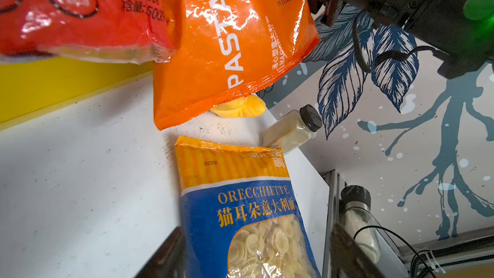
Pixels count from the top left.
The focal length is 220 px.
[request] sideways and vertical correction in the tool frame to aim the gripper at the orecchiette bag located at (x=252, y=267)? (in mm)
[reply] The alignment correction needed for the orecchiette bag located at (x=252, y=267) in gripper coordinates is 2 mm left and 147 mm down.
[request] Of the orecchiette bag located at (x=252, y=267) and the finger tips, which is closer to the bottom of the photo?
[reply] The orecchiette bag located at (x=252, y=267) is nearer the bottom of the photo than the finger tips.
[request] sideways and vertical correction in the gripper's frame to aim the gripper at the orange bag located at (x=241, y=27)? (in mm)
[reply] The alignment correction needed for the orange bag located at (x=241, y=27) in the tool frame is 9 mm left and 62 mm up.
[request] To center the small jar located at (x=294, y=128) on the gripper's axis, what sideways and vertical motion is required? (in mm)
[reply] To line the gripper up with the small jar located at (x=294, y=128) in its own frame, it should move 65 mm right and 104 mm down.
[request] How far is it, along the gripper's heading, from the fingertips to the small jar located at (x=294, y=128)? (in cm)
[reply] Approximately 24.6 cm.
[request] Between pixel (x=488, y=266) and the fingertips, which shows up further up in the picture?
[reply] The fingertips are further up in the picture.
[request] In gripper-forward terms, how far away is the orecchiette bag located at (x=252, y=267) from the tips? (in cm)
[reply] 7.1 cm in the pointing direction.
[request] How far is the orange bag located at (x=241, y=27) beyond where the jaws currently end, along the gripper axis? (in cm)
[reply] The orange bag located at (x=241, y=27) is 11.5 cm ahead.
